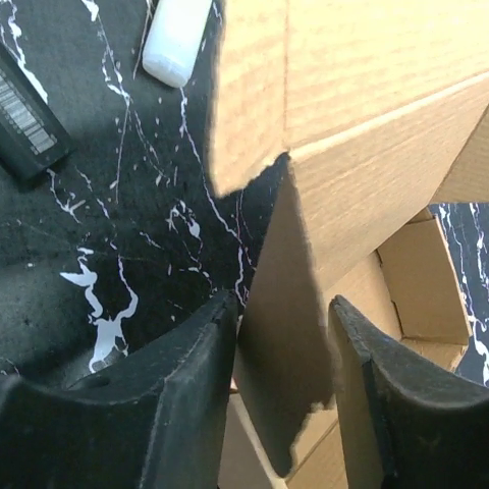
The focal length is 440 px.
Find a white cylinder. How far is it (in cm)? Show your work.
Location: (173, 40)
Endpoints: (149, 31), (199, 45)
Size in the image = √((199 − 149)² + (45 − 31)²) = 52 px
Real size ≈ 2.3 cm
Depth = focal length × real size / size in the image = 440 × 2.3 / 52 = 19.5 cm
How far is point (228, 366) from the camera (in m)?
0.123
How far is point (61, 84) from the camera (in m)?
0.175
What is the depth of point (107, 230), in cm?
18.3
